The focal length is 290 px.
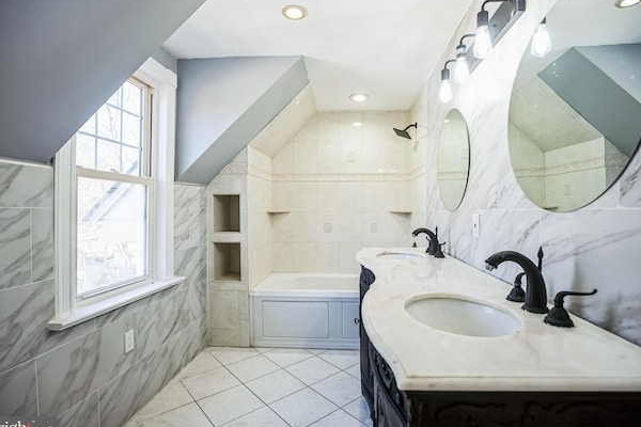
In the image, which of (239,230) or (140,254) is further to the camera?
(239,230)

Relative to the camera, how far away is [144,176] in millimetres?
2111

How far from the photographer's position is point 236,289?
8.95ft

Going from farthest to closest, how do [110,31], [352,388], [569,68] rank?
[352,388]
[110,31]
[569,68]

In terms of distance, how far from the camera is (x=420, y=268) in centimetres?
157

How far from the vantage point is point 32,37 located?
98 cm

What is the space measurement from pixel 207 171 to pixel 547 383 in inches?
100

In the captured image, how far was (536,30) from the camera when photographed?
3.48 feet

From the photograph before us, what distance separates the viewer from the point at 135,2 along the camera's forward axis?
45.0 inches

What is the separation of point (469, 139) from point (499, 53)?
0.46 m

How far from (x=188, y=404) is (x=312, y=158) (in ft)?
8.56

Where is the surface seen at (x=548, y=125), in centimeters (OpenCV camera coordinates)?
(82, -32, 102)

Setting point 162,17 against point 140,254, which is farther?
point 140,254

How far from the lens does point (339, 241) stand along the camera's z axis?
11.5ft

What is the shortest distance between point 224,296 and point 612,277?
8.72 ft

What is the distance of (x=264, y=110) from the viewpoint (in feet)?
8.09

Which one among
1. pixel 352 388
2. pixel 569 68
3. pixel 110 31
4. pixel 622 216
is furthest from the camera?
pixel 352 388

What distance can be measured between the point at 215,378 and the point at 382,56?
9.14 feet

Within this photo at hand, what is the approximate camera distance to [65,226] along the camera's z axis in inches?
56.2

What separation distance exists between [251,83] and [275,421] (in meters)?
2.36

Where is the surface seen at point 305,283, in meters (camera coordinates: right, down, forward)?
(-0.18, 0.80, 3.32)

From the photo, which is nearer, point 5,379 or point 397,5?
point 5,379

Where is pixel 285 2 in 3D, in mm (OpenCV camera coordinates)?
(-199, -1211, 1661)
